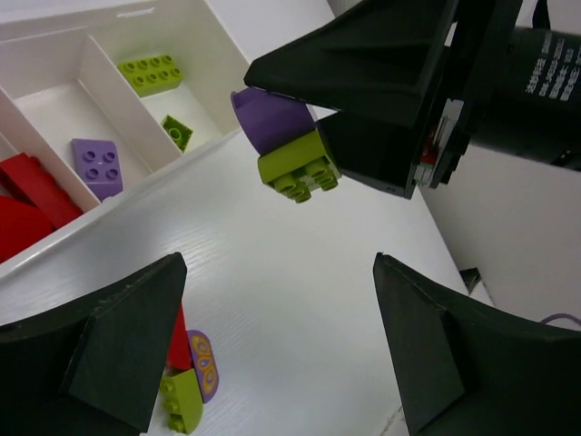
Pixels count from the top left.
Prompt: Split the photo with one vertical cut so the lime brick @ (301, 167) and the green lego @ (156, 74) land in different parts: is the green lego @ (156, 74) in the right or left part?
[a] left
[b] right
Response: a

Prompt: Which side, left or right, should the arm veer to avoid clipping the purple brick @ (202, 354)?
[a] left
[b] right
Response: b

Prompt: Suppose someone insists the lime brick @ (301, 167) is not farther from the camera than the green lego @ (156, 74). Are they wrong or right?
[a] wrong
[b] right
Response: b

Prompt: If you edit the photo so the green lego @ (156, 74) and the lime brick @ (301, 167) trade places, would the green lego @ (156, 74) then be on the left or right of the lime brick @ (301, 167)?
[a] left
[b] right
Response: b

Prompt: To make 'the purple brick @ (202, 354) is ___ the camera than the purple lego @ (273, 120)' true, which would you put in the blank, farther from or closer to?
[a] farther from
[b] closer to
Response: a

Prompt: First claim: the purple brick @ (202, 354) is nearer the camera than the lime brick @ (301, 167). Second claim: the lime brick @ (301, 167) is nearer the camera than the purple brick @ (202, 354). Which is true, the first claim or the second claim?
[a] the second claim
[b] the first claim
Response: a

